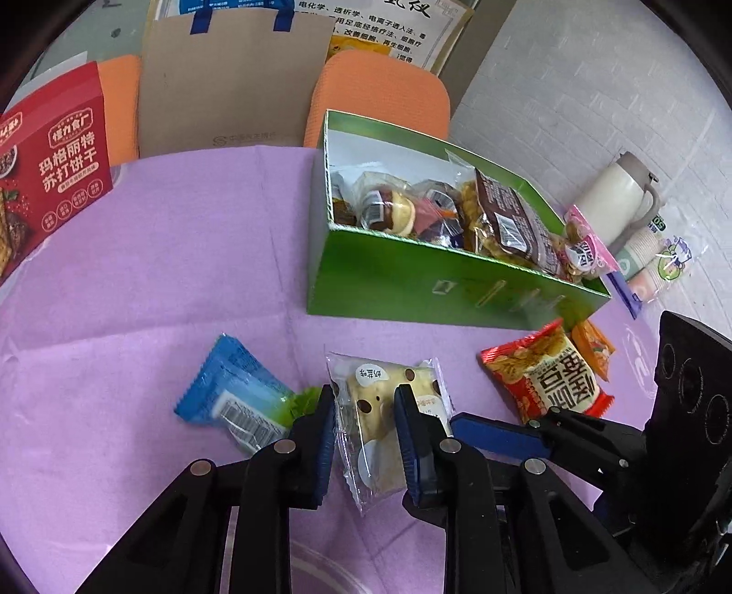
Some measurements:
Which lies at the greater depth: point x=211, y=304 or point x=438, y=556? Point x=211, y=304
Point x=567, y=195 and point x=428, y=553: which of them is farther from the lens? Point x=567, y=195
Figure out the depth difference between point x=467, y=347 and the closer point x=343, y=509 81 mm
For this image, determine the depth of point x=606, y=326. 310 mm
